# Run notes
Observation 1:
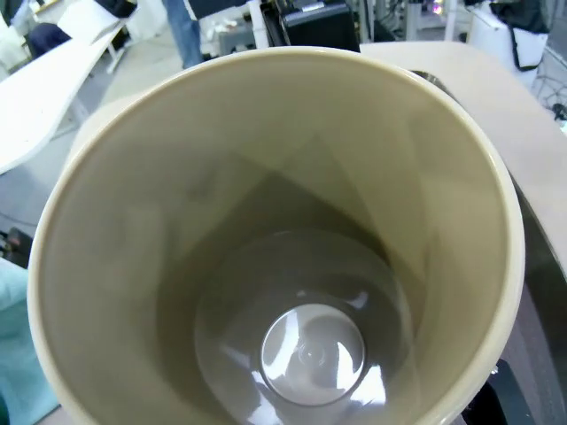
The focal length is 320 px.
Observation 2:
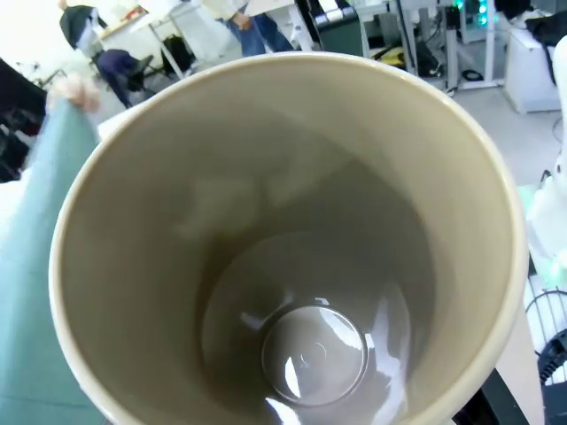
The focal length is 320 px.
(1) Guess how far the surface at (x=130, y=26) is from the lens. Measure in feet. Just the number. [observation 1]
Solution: 9.0
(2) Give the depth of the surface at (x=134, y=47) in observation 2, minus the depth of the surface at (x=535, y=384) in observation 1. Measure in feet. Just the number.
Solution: 9.6
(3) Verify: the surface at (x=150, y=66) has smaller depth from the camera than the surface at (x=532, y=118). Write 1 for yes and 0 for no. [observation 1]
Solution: 0
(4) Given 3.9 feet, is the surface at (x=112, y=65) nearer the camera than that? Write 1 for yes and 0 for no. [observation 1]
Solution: 0
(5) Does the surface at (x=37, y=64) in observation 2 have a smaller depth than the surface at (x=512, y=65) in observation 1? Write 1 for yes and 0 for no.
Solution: 0
